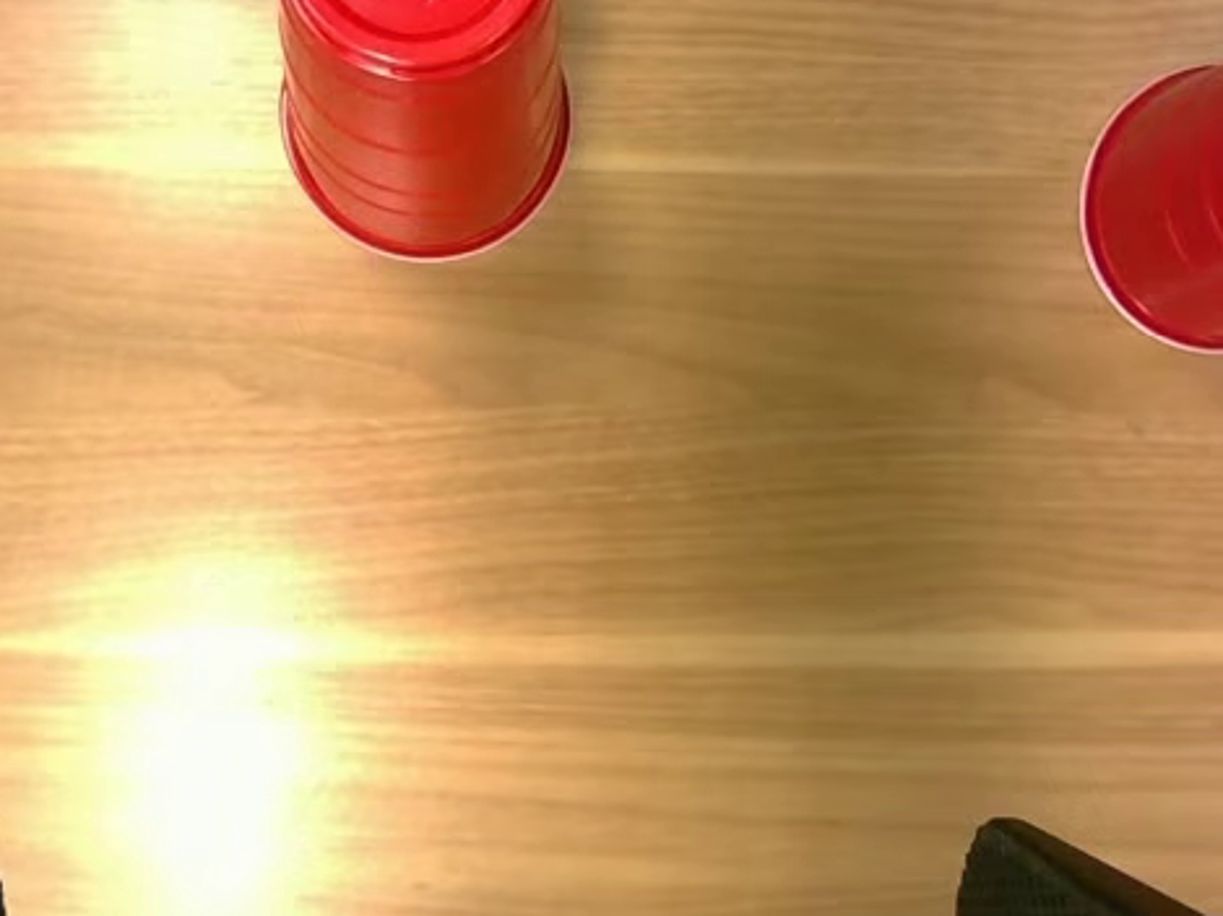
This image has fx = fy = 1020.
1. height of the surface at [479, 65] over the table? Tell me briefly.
Its height is 10.6 cm.
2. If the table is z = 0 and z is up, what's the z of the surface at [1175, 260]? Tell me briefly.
It's 2.7 cm up.
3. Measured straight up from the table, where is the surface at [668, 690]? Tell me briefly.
Its height is 0.0 cm.
